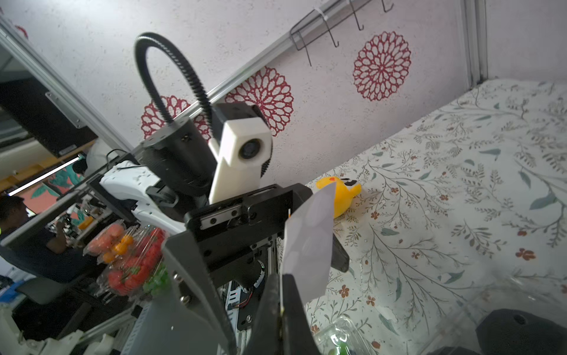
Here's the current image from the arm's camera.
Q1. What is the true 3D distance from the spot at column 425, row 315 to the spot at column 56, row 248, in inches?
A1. 100.9 in

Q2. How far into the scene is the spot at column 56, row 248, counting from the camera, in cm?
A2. 167.7 cm

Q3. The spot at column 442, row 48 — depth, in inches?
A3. 22.6 in

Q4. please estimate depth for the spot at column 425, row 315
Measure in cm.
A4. 27.5 cm

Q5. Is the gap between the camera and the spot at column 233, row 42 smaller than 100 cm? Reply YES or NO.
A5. YES

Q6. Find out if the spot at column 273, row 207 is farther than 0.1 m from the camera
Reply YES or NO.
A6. YES

